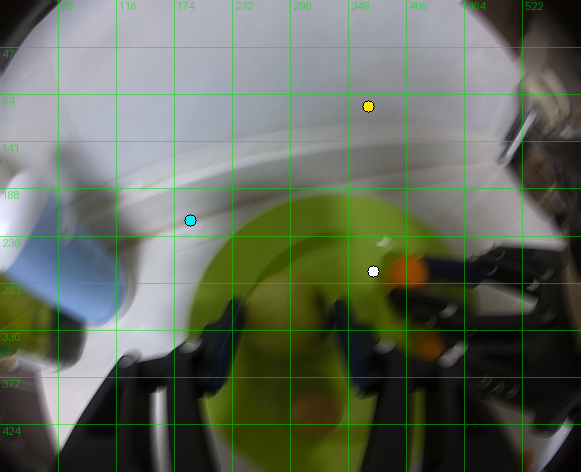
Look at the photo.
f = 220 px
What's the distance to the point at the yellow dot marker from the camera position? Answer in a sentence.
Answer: The distance between the lens and the point at the yellow dot marker is 17.1cm.
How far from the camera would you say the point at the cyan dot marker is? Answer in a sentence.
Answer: Measured from the camera, the point at the cyan dot marker is 19.0cm away.
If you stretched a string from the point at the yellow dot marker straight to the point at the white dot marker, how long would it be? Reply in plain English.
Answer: Straight-line distance, the point at the yellow dot marker to the point at the white dot marker: 15.1cm.
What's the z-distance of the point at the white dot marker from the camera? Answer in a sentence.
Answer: The distance from the camera to the point at the white dot marker comes out to 16.4cm.
